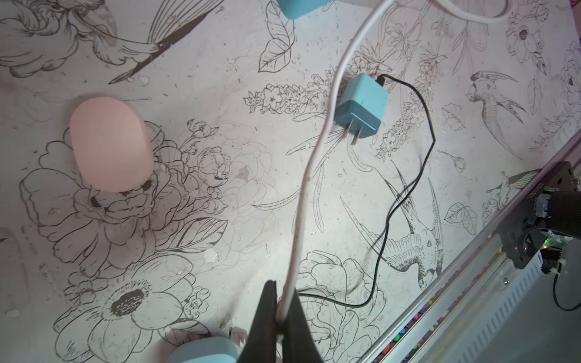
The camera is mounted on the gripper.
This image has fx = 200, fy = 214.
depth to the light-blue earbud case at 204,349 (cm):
15.7
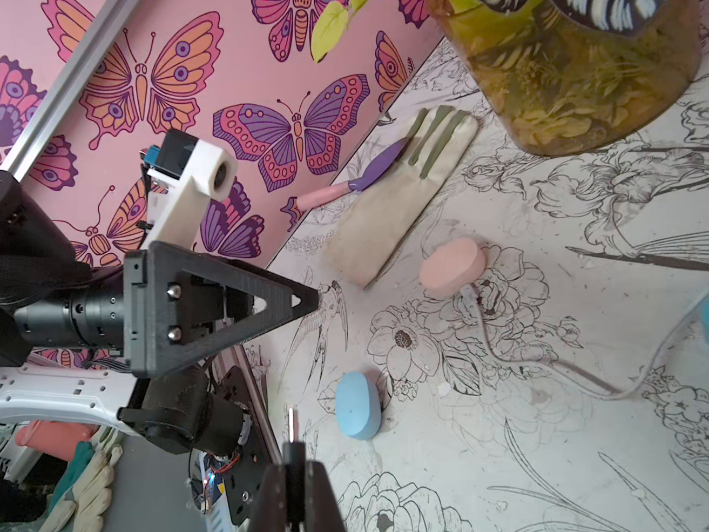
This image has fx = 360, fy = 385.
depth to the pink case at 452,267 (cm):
36.2
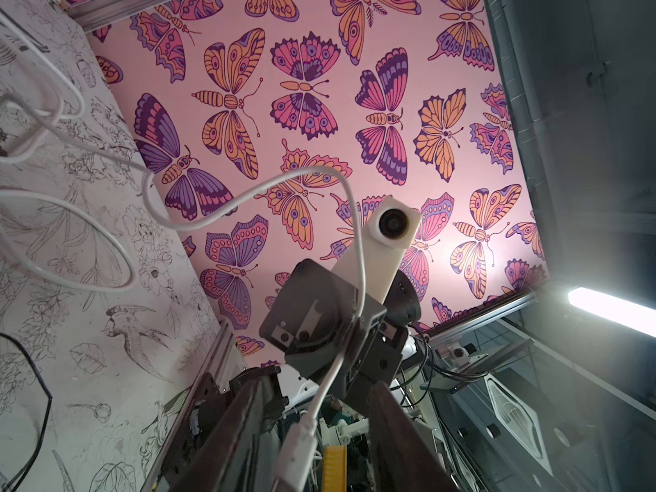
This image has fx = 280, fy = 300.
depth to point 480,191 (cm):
75.1
